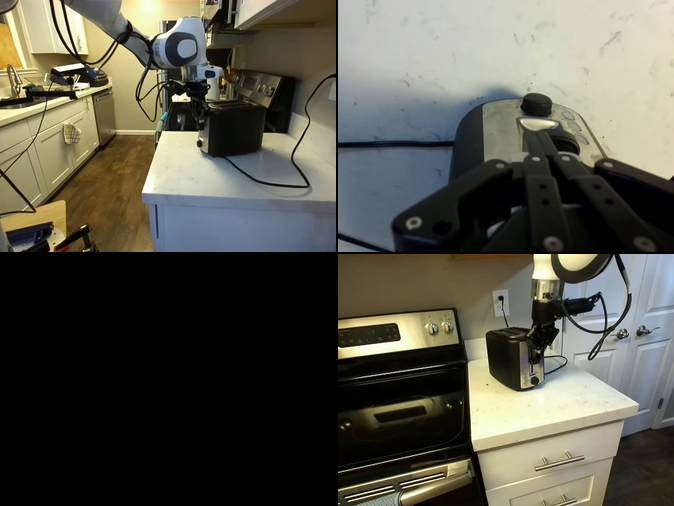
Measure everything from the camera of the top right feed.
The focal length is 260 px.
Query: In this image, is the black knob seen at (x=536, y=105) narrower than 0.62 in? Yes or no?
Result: no
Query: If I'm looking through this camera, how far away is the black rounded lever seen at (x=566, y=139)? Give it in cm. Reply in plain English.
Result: The distance between the lens and the black rounded lever seen at (x=566, y=139) is 20.0 cm.
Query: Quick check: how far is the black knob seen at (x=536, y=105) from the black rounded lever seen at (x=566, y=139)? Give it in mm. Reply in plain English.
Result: The black knob seen at (x=536, y=105) and the black rounded lever seen at (x=566, y=139) are 44 mm apart.
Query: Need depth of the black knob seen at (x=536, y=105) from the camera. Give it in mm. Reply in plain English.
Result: The black knob seen at (x=536, y=105) appears at a camera distance of 227 mm.
